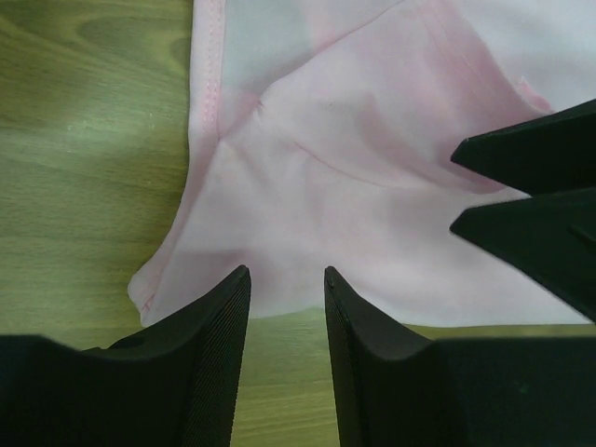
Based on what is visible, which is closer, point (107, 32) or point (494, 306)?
point (107, 32)

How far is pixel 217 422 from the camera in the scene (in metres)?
0.088

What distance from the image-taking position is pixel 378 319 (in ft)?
0.294

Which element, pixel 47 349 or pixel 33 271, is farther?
pixel 33 271

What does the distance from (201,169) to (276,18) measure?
0.269 feet

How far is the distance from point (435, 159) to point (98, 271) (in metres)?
0.184

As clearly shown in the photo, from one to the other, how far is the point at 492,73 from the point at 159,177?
19.2 centimetres

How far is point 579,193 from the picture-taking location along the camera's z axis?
0.119 meters

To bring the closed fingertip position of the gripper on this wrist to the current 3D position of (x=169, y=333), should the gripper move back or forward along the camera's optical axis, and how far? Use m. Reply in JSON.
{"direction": "back", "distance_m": 0.070}

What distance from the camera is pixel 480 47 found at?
205 mm

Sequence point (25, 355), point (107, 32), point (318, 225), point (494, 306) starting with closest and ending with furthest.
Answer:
point (25, 355) < point (107, 32) < point (318, 225) < point (494, 306)

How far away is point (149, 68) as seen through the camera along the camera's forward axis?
16.1cm

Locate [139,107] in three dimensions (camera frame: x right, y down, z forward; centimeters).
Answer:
(-7.2, -5.4, 16.2)

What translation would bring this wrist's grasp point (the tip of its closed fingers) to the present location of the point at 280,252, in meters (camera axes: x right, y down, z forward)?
(-0.004, -0.006, 0.042)

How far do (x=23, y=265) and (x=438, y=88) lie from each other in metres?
0.226

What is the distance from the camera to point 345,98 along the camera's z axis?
0.590 feet

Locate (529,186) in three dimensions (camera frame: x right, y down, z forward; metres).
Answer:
(0.112, -0.020, 0.177)

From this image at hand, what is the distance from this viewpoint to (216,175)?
0.532ft

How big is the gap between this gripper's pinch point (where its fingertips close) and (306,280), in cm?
5.6

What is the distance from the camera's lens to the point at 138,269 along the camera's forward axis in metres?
0.175

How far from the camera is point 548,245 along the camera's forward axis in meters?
0.129

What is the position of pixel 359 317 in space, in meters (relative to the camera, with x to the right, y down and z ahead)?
(0.015, 0.022, 0.091)

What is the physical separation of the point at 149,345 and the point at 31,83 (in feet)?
0.448

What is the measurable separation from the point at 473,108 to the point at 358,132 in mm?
77

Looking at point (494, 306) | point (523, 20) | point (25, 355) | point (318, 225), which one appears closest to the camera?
point (25, 355)

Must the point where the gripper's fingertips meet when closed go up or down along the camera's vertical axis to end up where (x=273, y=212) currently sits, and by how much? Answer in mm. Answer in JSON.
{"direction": "up", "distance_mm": 26}

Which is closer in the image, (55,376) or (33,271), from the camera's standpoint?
(55,376)
